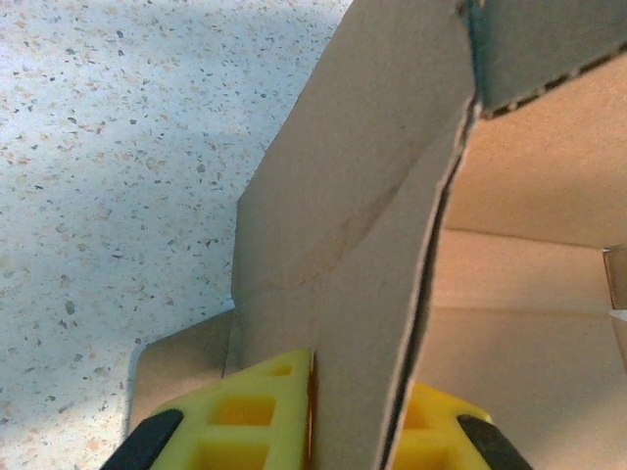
Depth reading at the spot at (361, 120) (m)? Roughly is fine.
Approximately 0.09 meters
Please compare the spot at (278, 49) and the spot at (387, 85) and say which is nearer to the camera.
The spot at (387, 85)
Which sits further from the lens, the spot at (313, 403) or the spot at (212, 242)?
The spot at (212, 242)
Does the gap between the lens and the spot at (154, 215) exceed 0.1 meters? True or false?
True
Kindly provide the distance between the spot at (278, 49) and the spot at (154, 215). Give it in m. Roughly is fine.
Approximately 0.13 meters
Less than 0.05 meters between the lens and the spot at (373, 70)? True or false?
False
What is the direct line distance between the spot at (373, 70) and the spot at (361, 120) (m)? Roughly is fine.
Approximately 0.01 meters
